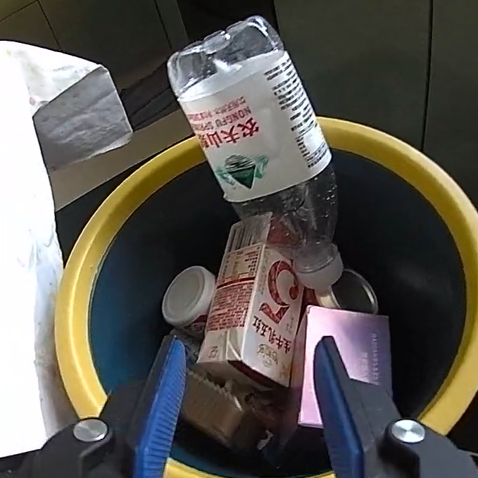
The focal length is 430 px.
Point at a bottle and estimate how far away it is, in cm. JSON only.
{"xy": [238, 88], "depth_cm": 20.8}
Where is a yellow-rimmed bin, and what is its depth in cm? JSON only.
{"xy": [410, 231], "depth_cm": 25.1}
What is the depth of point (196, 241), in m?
0.311
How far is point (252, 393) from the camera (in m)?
0.277
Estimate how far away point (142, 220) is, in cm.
27.5
